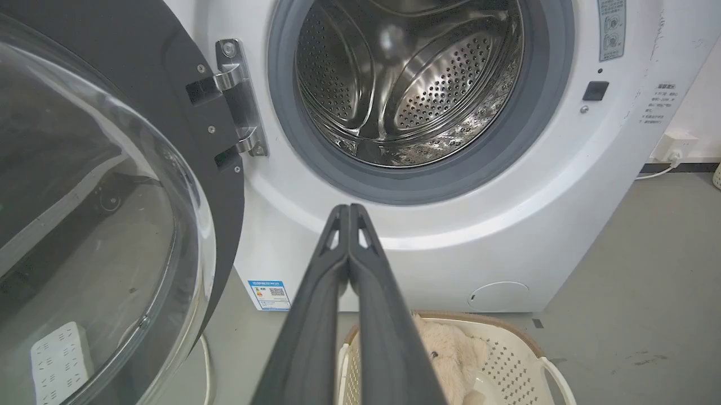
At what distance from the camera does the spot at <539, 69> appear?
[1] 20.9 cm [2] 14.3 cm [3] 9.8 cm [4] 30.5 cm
[4]
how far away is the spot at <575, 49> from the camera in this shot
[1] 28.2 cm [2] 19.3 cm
[1]
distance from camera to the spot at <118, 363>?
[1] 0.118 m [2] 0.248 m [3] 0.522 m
[2]
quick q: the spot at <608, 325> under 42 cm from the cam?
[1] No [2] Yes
[1]
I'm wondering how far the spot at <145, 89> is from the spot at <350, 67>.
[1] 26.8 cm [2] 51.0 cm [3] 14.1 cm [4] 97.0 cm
[2]
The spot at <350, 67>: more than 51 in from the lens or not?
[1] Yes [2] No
[2]
